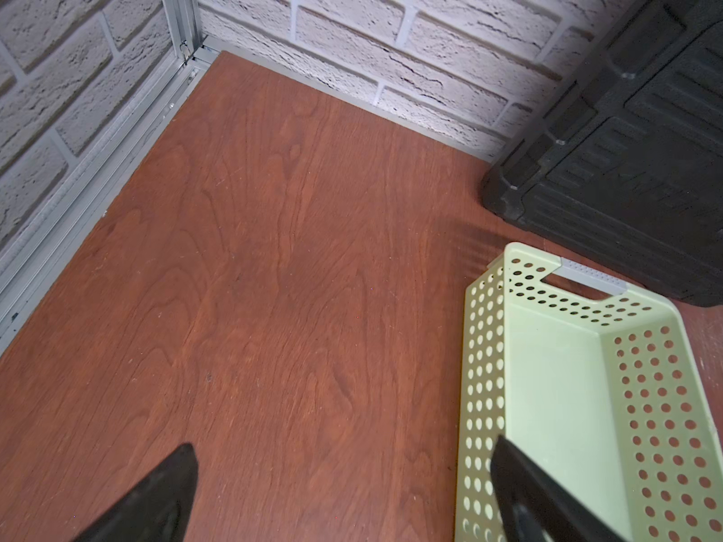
Is point column 391, row 326 out past 20 cm from the camera?
A: No
B: Yes

B

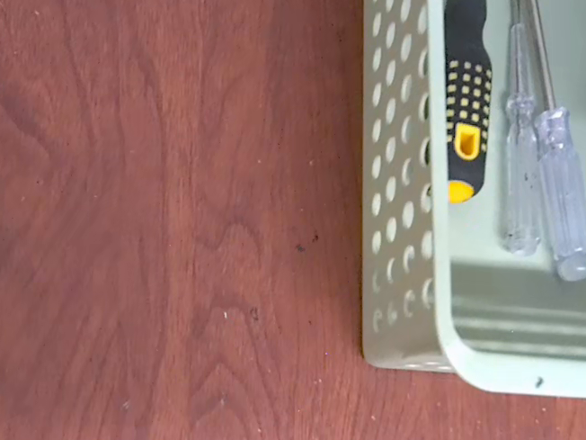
Is point column 572, row 326 out past 10 cm from the camera?
A: No
B: Yes

B

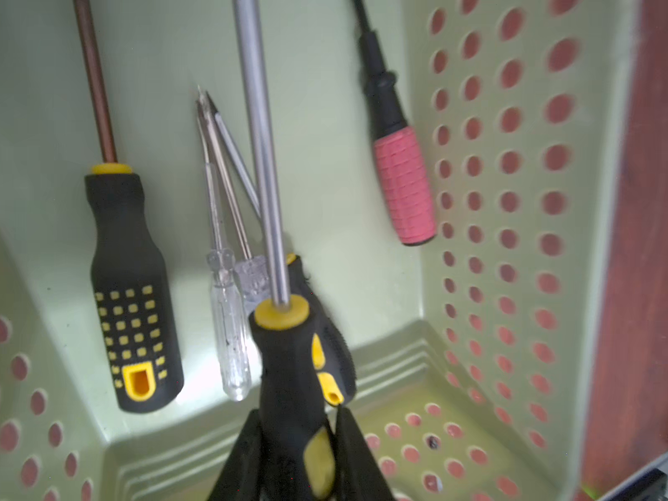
Is point column 380, row 449 out past 40 cm from the camera?
A: No
B: Yes

A

